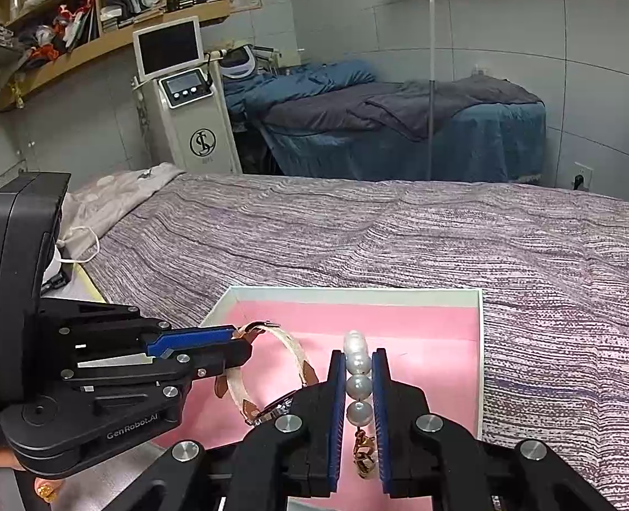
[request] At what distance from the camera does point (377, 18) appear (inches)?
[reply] 63.9
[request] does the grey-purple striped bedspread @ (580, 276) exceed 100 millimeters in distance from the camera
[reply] yep
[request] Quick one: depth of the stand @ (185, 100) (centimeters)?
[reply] 136.7
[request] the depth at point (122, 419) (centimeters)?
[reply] 10.5
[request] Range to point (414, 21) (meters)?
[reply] 1.409
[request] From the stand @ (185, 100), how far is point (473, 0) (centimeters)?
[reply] 136.9
